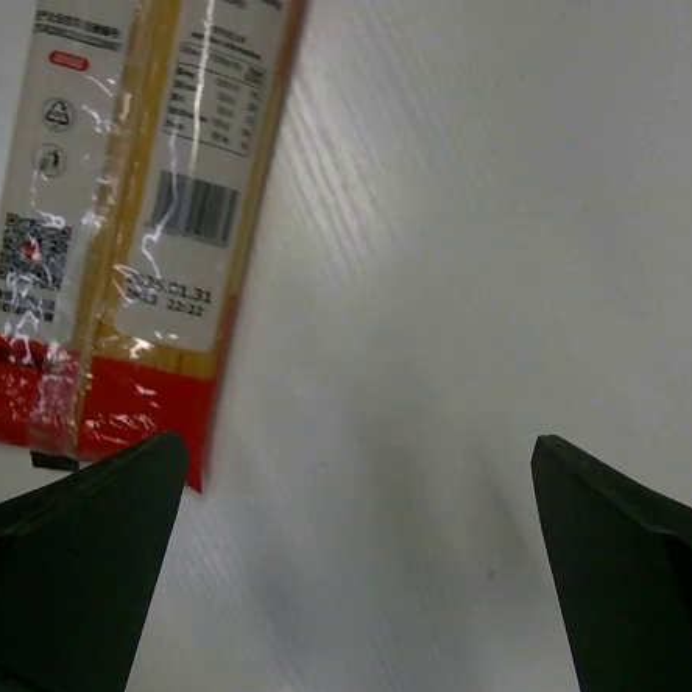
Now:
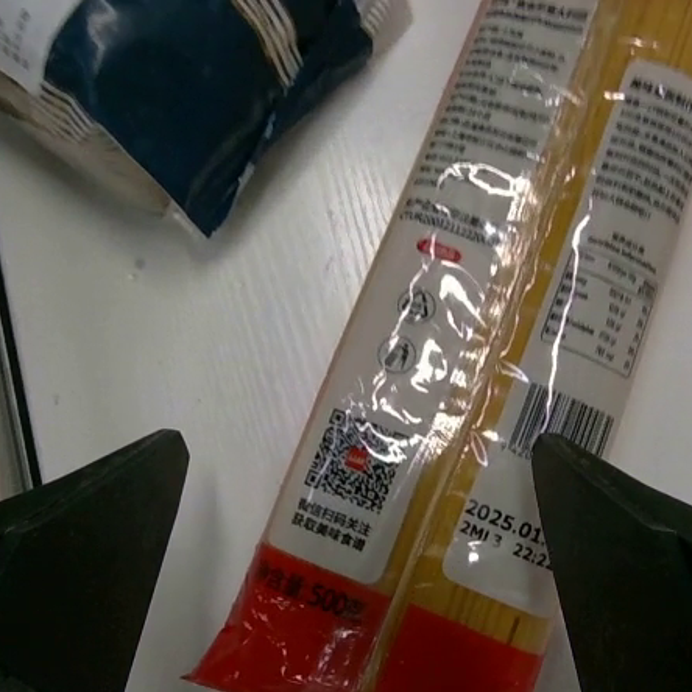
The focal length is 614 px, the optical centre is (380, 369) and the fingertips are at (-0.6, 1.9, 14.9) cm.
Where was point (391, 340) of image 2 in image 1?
[42, 148]
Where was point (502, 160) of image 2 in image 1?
out of view
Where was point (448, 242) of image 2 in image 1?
[75, 51]
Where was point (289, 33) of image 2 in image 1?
out of view
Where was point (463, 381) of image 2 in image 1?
[107, 175]
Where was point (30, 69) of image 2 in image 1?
out of view
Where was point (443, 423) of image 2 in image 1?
[97, 212]
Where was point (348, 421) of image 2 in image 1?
[20, 222]
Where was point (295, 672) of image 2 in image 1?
[22, 416]
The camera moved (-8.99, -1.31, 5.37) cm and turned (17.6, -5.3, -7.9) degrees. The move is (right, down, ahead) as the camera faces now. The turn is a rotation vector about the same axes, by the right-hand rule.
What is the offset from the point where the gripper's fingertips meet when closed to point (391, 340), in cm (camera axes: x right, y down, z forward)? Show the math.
In image 1: (42, 148)
Lens distortion: small
Corrected for the turn = (42, 148) rotated by (-17.6, 5.3, 7.9) degrees = (149, 315)
Shift in x = 149 − 391 = -242 px
Pixels from centre = 149 − 380 = -231 px
Depth = (focal length × move right − pixels from centre × move ahead) ÷ shift = (614 × (-8.99) − (-231) × 5.37) ÷ (-242) = (-5519.86 − (-1240.47)) ÷ (-242) = -4279.39 ÷ (-242) = 17.7 cm
Right of the camera = (x − centre x) × depth ÷ focal length = (391 − 380) × 17.7 ÷ 614 = 0.3 cm
Down from the camera = (y − centre y) × depth ÷ focal length = (340 − 369) × 17.7 ÷ 614 = -0.8 cm
From the fingertips = (right, down, depth) − fingertips = (0.3, -0.8, 17.7) − (-0.6, 1.9, 14.9) = (0.9, -2.7, 2.8) cm
Between the fingers? no
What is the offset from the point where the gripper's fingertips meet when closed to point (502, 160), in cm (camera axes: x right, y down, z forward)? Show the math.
In image 1: out of view, so can't triangulate
Depth ≈ 18.3 cm
Right of the camera = (x − centre x) × depth ÷ focal length = (502 − 380) × 18.3 ÷ 614 = 3.6 cm
Down from the camera = (y − centre y) × depth ÷ focal length = (160 − 369) × 18.3 ÷ 614 = -6.2 cm
From the fingertips = (right, down, depth) − fingertips = (3.6, -6.2, 18.3) − (-0.6, 1.9, 14.9) = (4.2, -8.1, 3.4) cm
Between the fingers? no
